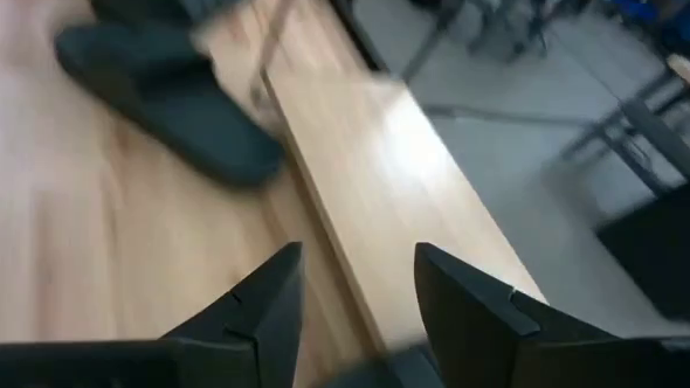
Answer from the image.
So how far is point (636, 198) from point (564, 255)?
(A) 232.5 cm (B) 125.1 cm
(B) 125.1 cm
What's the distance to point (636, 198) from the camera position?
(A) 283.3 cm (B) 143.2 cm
(A) 283.3 cm
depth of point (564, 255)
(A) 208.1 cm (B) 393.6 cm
(A) 208.1 cm
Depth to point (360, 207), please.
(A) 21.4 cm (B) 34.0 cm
(B) 34.0 cm
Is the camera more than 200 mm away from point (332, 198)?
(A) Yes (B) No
(A) Yes
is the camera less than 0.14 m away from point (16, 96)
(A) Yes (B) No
(B) No
